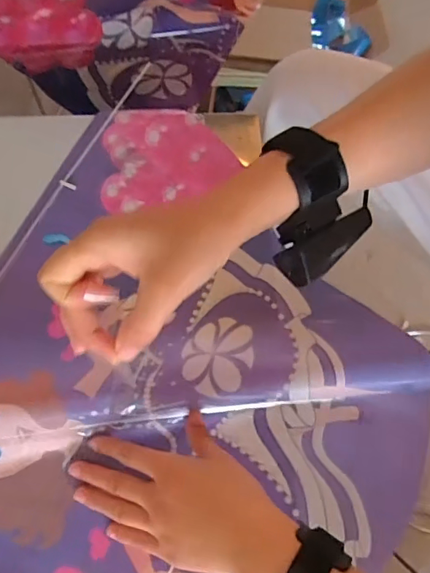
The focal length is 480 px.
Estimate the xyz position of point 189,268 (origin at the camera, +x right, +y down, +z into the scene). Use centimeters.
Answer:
(-1.5, -1.0, 26.6)

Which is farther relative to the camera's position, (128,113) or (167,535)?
(128,113)

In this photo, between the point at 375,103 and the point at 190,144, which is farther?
the point at 190,144

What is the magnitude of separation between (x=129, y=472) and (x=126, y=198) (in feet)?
0.878

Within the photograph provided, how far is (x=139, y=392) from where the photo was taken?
0.403 m

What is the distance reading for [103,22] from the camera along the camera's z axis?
0.627 metres

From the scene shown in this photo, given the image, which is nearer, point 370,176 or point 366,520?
point 370,176

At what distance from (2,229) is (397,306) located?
829 mm

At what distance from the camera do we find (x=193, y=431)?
0.416 metres

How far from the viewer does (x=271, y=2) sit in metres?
1.338

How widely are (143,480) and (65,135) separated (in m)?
0.373

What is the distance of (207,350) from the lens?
43.8 centimetres

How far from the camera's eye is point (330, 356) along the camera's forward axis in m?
0.434

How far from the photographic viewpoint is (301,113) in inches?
21.22

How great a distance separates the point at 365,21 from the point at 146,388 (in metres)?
1.314

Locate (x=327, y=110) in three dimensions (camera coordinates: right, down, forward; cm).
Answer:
(12.6, -19.9, 53.6)

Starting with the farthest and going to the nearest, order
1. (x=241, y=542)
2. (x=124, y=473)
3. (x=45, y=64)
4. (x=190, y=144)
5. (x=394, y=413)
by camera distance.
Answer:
(x=45, y=64)
(x=190, y=144)
(x=394, y=413)
(x=124, y=473)
(x=241, y=542)

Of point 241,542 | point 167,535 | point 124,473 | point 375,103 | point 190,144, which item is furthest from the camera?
point 190,144

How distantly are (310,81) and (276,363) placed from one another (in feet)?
1.022

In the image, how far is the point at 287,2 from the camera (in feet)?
4.417

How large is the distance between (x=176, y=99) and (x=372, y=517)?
24.02 inches

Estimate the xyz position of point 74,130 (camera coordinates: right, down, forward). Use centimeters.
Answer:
(-15.9, -17.6, 52.8)

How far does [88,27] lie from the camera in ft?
2.091
